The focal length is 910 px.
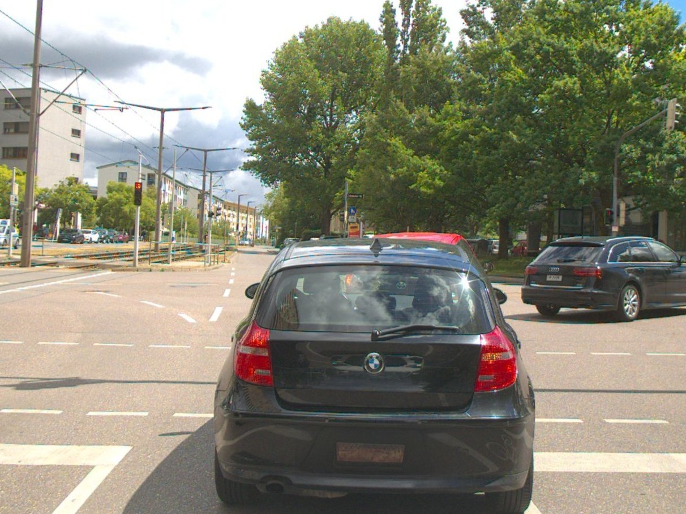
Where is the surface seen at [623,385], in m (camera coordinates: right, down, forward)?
(2.78, 1.21, 9.14)

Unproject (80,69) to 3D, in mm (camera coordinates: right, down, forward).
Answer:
(-9554, -6494, 32979)

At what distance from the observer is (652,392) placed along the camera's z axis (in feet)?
29.0

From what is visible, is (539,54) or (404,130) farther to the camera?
(404,130)

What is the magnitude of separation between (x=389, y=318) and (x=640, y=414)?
3.79 m

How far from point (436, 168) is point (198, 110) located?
79.9 ft

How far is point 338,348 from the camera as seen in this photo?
431 cm

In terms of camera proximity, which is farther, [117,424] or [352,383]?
[117,424]

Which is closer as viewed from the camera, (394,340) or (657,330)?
(394,340)

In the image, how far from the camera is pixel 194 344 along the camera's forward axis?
38.8 feet

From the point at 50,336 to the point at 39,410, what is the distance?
488 centimetres

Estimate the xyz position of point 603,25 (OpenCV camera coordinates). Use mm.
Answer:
(12934, -10981, 45256)

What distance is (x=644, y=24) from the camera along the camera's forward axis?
3668 centimetres

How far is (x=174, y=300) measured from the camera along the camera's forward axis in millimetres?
19241

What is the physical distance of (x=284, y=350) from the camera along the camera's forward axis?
14.8 ft

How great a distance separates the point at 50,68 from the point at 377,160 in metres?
22.8

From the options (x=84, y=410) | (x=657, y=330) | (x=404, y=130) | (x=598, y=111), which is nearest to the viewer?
(x=84, y=410)

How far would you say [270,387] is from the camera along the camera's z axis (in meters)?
4.46

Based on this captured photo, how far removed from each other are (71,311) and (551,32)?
93.6ft

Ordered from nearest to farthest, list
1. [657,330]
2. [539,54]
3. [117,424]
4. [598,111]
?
[117,424]
[657,330]
[539,54]
[598,111]

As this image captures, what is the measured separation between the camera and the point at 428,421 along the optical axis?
4285 mm

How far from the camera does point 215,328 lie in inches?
534

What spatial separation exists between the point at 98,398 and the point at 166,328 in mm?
5390
